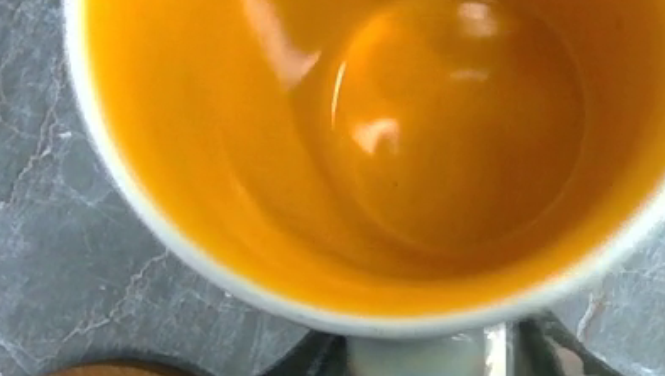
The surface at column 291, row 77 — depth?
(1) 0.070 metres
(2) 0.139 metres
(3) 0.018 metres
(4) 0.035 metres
(2) 0.139 metres
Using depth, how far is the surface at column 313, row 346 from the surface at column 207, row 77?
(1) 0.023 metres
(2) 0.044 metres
(2) 0.044 metres
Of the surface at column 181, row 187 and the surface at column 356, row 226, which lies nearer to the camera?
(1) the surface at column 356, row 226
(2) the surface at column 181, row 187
(2) the surface at column 181, row 187
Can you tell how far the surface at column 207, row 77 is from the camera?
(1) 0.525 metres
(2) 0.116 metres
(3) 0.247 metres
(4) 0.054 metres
(2) 0.116 metres
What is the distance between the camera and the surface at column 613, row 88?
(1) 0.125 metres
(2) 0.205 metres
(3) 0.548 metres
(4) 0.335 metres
(1) 0.125 metres
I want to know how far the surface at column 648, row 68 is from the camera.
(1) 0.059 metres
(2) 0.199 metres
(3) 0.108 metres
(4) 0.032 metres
(3) 0.108 metres
